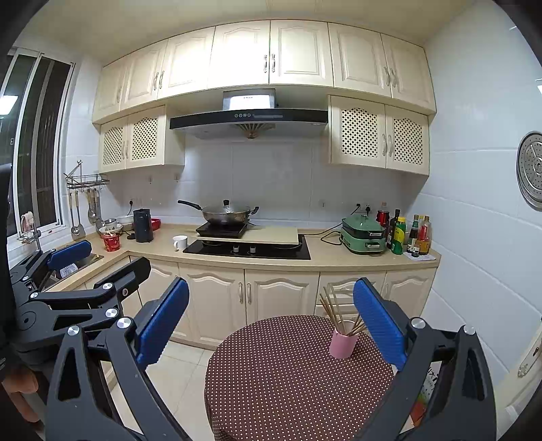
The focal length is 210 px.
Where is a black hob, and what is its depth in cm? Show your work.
Location: (298, 251)
Edges: (187, 247), (307, 247)
Apparent size = 307 - 187 = 120 px
Physical size ≈ 75.1 cm
Distance from the camera = focal length · physical size / apparent size = 210 · 75.1 / 120 = 131.4 cm
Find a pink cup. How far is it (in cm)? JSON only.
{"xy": [341, 346], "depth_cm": 51.0}
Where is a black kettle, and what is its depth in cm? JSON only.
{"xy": [142, 216], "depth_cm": 122.6}
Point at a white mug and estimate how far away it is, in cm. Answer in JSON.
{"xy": [179, 241], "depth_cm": 115.4}
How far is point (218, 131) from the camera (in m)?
1.345
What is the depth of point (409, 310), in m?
1.064
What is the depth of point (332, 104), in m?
1.066
